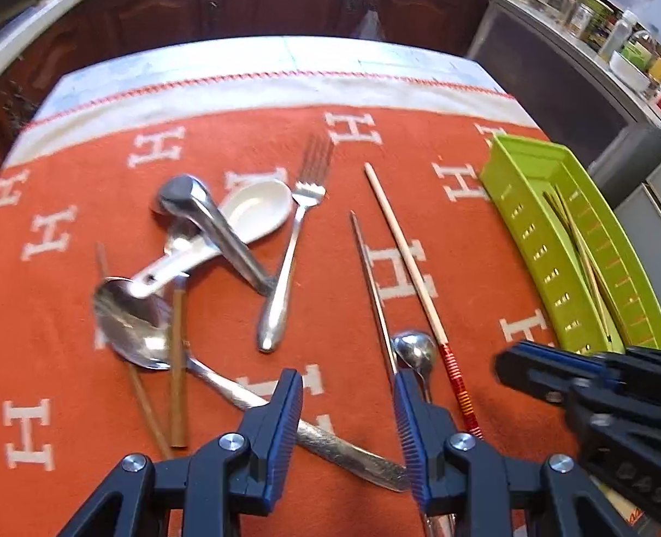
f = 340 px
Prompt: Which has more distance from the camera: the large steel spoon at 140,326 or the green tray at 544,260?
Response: The green tray.

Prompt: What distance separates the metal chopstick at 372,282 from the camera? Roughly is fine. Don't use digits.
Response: Two hundred eight millimetres.

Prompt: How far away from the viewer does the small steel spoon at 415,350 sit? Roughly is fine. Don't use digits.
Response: One hundred eighty-seven millimetres.

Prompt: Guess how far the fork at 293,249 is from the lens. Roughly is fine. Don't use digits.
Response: Two hundred nine millimetres.

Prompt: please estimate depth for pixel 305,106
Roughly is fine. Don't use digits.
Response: Two hundred ninety-three millimetres.

